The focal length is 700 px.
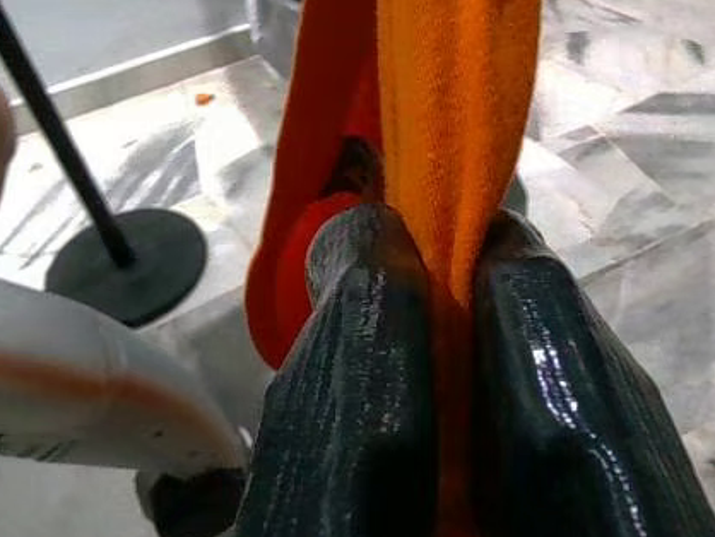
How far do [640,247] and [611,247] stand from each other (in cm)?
4.7

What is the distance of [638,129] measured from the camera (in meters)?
1.341

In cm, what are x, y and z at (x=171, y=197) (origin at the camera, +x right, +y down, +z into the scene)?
(-37.3, -14.4, 140.9)

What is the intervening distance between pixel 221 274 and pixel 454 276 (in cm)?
118.9

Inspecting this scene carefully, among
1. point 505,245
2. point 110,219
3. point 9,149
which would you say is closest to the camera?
point 505,245

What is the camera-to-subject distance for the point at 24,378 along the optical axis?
0.401 m

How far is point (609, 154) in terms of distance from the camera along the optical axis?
4.275ft

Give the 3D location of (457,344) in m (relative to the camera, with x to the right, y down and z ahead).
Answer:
(0.010, 0.008, 0.073)

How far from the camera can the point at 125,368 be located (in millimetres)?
449

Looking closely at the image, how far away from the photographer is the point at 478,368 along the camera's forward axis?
6.9 cm

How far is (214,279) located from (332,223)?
1170mm

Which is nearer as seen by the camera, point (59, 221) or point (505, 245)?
point (505, 245)

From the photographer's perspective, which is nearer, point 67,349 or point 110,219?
point 67,349

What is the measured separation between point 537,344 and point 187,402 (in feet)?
1.510

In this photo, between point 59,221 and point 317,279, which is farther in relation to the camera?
point 59,221

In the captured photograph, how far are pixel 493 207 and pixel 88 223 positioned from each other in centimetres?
143.7

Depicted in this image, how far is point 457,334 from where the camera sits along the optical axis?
0.073m

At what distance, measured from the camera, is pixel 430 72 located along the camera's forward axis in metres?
0.077

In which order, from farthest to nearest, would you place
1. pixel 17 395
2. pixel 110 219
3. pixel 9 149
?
pixel 110 219 → pixel 9 149 → pixel 17 395

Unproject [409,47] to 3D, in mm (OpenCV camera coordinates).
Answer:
(6, -26, 79)

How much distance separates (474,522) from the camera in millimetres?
71

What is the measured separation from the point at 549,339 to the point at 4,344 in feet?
1.296

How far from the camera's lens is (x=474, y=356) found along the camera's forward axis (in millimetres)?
71
